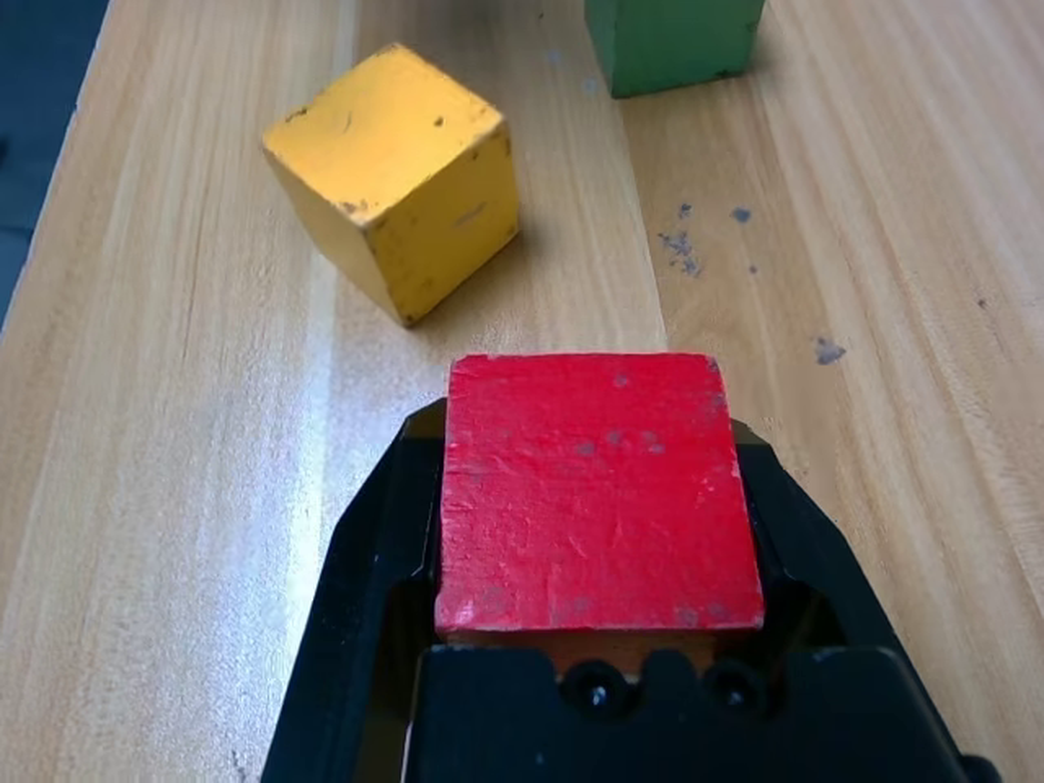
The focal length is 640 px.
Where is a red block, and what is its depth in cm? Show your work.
Position in the image: (591, 491)
Endpoints: (442, 492), (743, 492)
Size in pixels = 743 - 442 = 301 px
Actual size ≈ 4.1 cm
Depth = focal length · actual size / size in pixels = 640 · 4.1 / 301 = 8.7 cm
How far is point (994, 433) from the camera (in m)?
0.133
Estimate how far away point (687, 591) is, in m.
0.080
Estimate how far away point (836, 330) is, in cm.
14.8
